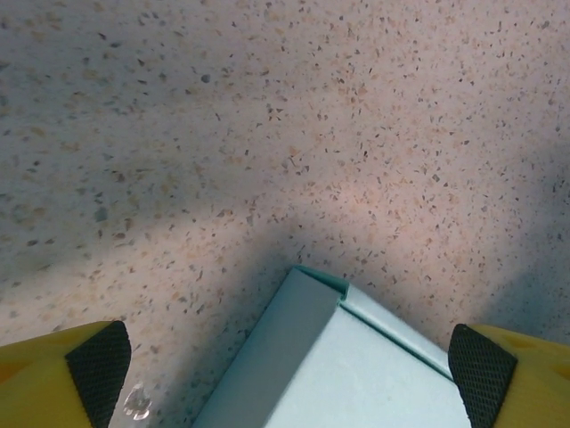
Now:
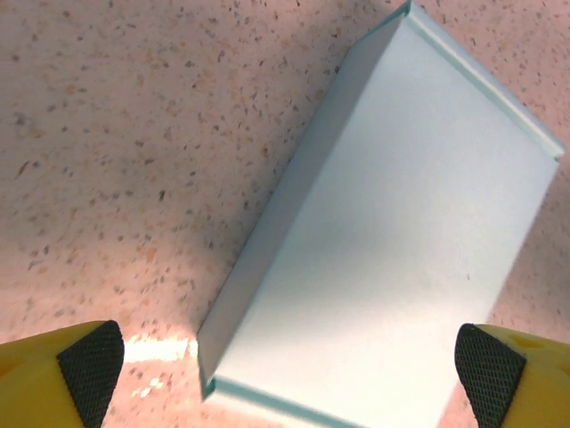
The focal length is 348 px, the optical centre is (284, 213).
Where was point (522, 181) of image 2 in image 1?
out of view
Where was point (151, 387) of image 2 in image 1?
out of view
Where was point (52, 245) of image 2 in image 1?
out of view
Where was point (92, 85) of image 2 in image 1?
out of view
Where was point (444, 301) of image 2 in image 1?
out of view
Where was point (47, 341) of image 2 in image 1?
on the gripper
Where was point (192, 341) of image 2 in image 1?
out of view
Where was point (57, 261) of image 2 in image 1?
out of view
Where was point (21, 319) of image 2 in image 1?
out of view
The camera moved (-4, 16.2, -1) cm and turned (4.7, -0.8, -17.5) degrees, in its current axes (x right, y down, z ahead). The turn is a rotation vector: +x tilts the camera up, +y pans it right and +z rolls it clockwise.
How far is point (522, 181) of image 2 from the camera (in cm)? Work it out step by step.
Same point in image 1: out of view, so can't triangulate
Depth ≈ 14.9 cm
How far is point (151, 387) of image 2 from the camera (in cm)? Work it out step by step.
Same point in image 1: out of view, so can't triangulate
Depth ≈ 14.6 cm
